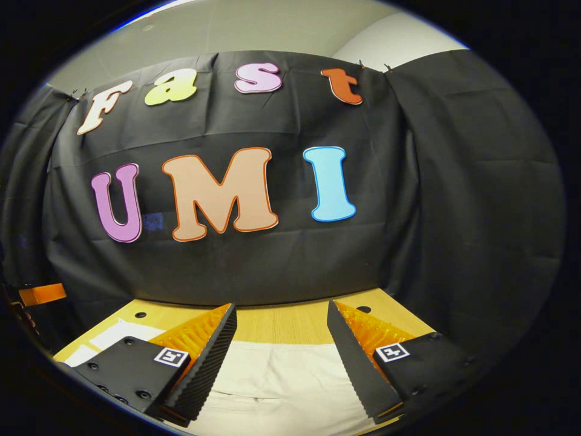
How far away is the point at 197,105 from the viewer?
53.0 centimetres

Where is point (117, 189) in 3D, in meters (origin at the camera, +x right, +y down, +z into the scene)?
(-0.579, -0.117, 0.454)

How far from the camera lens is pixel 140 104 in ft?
1.496

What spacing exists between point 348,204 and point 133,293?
3.260 feet

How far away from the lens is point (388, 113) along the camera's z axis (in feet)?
2.335

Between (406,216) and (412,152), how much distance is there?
1.171 feet

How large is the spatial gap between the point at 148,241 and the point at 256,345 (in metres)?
0.514

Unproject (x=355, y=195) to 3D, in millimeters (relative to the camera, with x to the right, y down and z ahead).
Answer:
(241, -96, 688)

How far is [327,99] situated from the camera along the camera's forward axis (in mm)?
640

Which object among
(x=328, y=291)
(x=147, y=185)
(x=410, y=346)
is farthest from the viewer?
(x=328, y=291)

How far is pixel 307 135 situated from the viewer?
2.090 feet

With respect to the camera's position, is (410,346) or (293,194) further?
(293,194)

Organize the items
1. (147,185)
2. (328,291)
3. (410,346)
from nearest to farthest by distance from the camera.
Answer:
1. (410,346)
2. (147,185)
3. (328,291)

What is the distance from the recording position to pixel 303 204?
2.106ft

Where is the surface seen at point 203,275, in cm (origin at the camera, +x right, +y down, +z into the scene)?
(-30.0, 22.7, 60.0)

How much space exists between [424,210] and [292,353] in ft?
2.755

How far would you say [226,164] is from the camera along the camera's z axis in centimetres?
56.7

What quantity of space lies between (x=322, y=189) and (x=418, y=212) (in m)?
0.510

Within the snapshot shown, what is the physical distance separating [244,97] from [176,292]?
86.7cm

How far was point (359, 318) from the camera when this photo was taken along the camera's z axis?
11.3 centimetres

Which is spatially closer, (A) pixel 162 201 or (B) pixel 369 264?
(A) pixel 162 201

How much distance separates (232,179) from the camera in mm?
573
